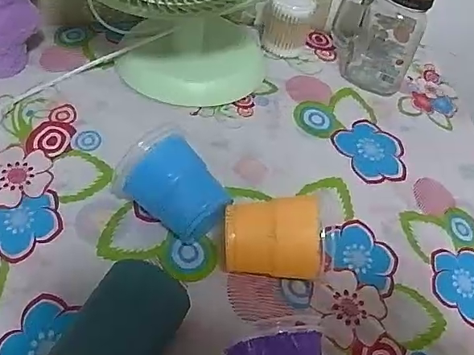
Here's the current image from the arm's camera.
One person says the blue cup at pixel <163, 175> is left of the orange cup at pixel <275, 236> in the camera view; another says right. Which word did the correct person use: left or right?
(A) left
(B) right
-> (A)
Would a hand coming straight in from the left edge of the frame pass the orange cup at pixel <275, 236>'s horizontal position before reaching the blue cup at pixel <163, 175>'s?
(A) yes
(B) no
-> (B)
